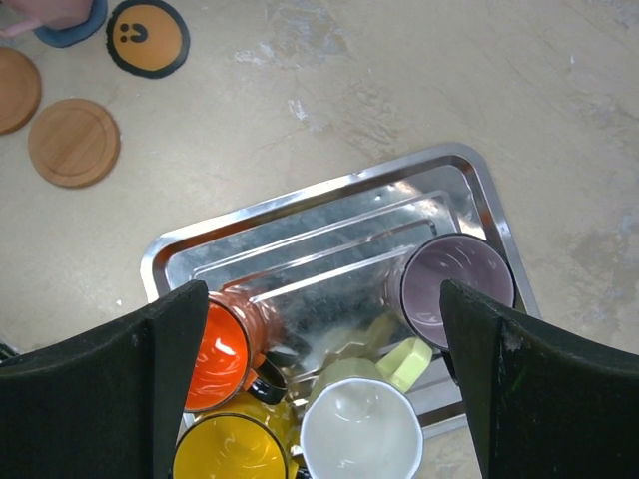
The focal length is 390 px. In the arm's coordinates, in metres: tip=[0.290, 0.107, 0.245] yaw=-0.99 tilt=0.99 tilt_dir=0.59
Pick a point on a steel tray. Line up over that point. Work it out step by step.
Steel tray: pixel (316, 248)
Where the gripper would land: (327, 283)
Error right in the image ~ -0.011 m
Error up in the image ~ 0.035 m
Image right, in the arm's axes = (cos(yaw), sin(yaw)) = (cos(-0.99), sin(-0.99)) = (0.549, -0.836)
Image up, in the arm's axes = (-sin(yaw), cos(yaw)) = (0.836, 0.549)
Move = error right * image right + error up * image up = -0.011 * (0.549, -0.836) + 0.035 * (0.836, 0.549) = (0.023, 0.028) m
New position = tip + move = (0.290, 0.107) + (0.023, 0.028) = (0.313, 0.135) m
Distance to move = sqrt(0.023**2 + 0.028**2) = 0.036 m
Lined up before the move (within 0.02 m)? 0.036 >= 0.02, so no
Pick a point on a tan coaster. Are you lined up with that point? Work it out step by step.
Tan coaster: pixel (74, 135)
Where the gripper would land: (327, 283)
Error right in the image ~ -0.253 m
Error up in the image ~ 0.149 m
Image right, in the arm's axes = (cos(yaw), sin(yaw)) = (cos(-0.99), sin(-0.99)) = (0.549, -0.836)
Image up, in the arm's axes = (-sin(yaw), cos(yaw)) = (0.836, 0.549)
Move = error right * image right + error up * image up = -0.253 * (0.549, -0.836) + 0.149 * (0.836, 0.549) = (-0.014, 0.293) m
New position = tip + move = (0.290, 0.107) + (-0.014, 0.293) = (0.276, 0.400) m
Distance to move = sqrt((-0.014)**2 + 0.293**2) = 0.293 m
Lined up (within 0.02 m)? 0.293 >= 0.02, so no
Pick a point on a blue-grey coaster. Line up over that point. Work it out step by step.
Blue-grey coaster: pixel (61, 39)
Where the gripper would land: (327, 283)
Error right in the image ~ -0.273 m
Error up in the image ~ 0.251 m
Image right, in the arm's axes = (cos(yaw), sin(yaw)) = (cos(-0.99), sin(-0.99)) = (0.549, -0.836)
Image up, in the arm's axes = (-sin(yaw), cos(yaw)) = (0.836, 0.549)
Move = error right * image right + error up * image up = -0.273 * (0.549, -0.836) + 0.251 * (0.836, 0.549) = (0.060, 0.366) m
New position = tip + move = (0.290, 0.107) + (0.060, 0.366) = (0.350, 0.473) m
Distance to move = sqrt(0.060**2 + 0.366**2) = 0.371 m
Lined up before the move (within 0.02 m)? 0.371 >= 0.02, so no
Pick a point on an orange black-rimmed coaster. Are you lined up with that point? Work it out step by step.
Orange black-rimmed coaster: pixel (147, 32)
Where the gripper would land: (327, 283)
Error right in the image ~ -0.185 m
Error up in the image ~ 0.259 m
Image right, in the arm's axes = (cos(yaw), sin(yaw)) = (cos(-0.99), sin(-0.99)) = (0.549, -0.836)
Image up, in the arm's axes = (-sin(yaw), cos(yaw)) = (0.836, 0.549)
Move = error right * image right + error up * image up = -0.185 * (0.549, -0.836) + 0.259 * (0.836, 0.549) = (0.115, 0.297) m
New position = tip + move = (0.290, 0.107) + (0.115, 0.297) = (0.405, 0.404) m
Distance to move = sqrt(0.115**2 + 0.297**2) = 0.318 m
Lined up (within 0.02 m)? 0.318 >= 0.02, so no
